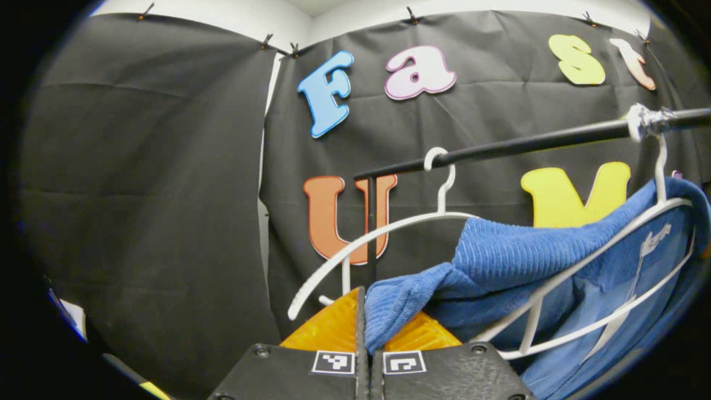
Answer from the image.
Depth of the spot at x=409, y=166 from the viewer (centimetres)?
29.5
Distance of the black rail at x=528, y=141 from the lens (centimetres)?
15.8
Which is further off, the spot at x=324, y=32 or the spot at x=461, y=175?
spot at x=324, y=32
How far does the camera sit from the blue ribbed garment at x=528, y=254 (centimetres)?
9.9
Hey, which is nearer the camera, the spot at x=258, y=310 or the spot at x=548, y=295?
spot at x=548, y=295
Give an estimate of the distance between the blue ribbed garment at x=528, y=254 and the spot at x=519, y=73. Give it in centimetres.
61.4
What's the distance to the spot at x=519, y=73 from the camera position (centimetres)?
41.7
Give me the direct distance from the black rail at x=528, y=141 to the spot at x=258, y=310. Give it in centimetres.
84.0
